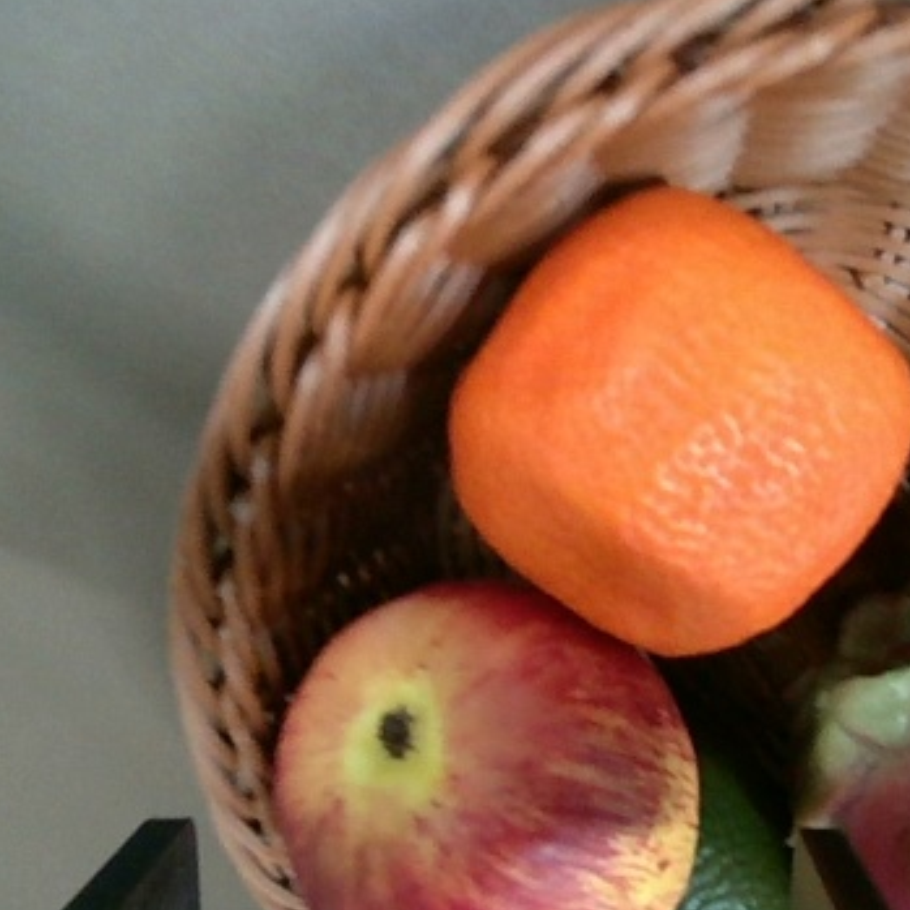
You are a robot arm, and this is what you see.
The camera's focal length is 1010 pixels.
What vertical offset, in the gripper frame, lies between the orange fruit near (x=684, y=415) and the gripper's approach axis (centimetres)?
Roughly 7.6 centimeters up.
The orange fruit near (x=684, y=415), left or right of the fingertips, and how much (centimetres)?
It's 2.8 centimeters right.
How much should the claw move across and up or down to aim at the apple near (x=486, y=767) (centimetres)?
About 0.1 centimeters left and 2.5 centimeters up.
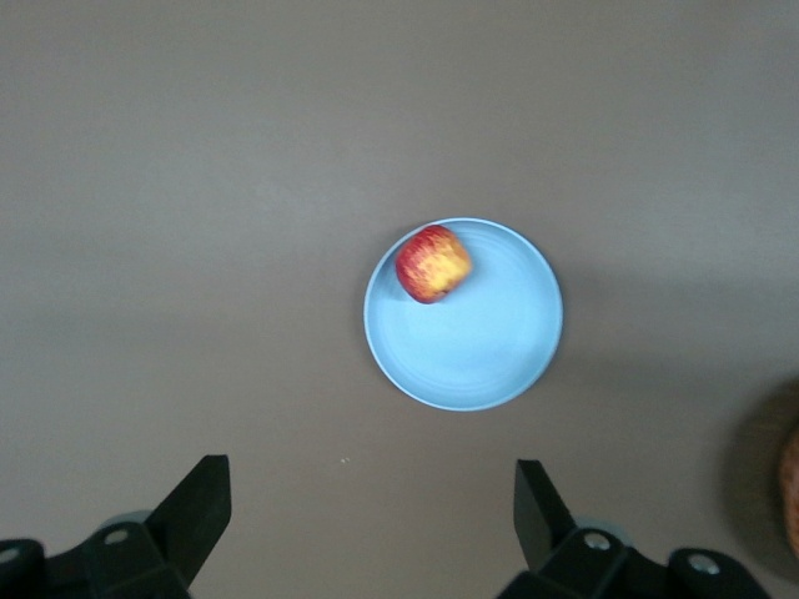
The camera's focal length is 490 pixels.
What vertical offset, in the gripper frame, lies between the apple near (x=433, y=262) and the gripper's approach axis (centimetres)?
Roughly 7.6 centimeters up.
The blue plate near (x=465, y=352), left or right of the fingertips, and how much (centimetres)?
It's 7.6 centimeters right.
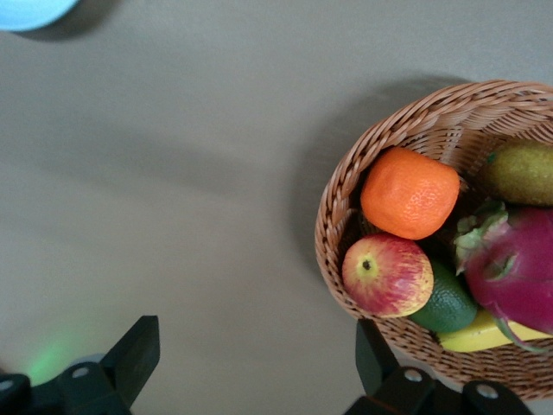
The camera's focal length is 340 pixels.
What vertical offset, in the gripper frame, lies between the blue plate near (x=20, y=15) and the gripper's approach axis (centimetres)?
Roughly 21.9 centimeters up.
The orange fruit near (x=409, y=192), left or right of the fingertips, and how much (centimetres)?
It's 10.7 centimeters right.
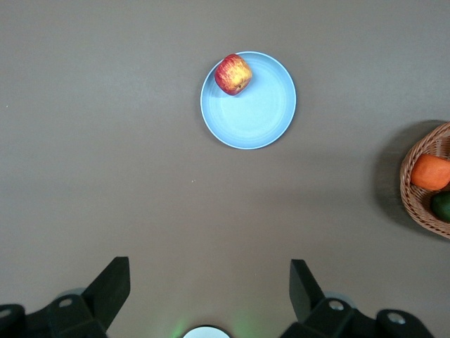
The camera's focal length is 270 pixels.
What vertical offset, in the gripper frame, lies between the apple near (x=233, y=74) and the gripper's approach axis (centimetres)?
Roughly 21.5 centimeters up.
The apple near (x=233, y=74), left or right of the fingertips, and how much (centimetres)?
It's 2.2 centimeters right.
